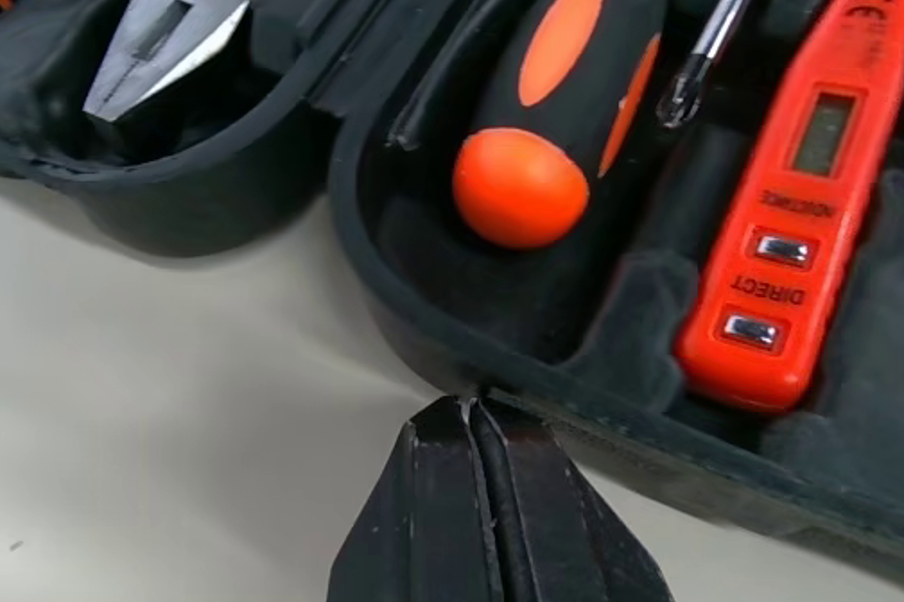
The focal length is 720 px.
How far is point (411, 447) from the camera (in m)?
0.084
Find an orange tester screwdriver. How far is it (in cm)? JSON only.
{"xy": [795, 185], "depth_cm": 10.3}
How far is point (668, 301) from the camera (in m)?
0.096
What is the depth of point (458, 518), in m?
0.069
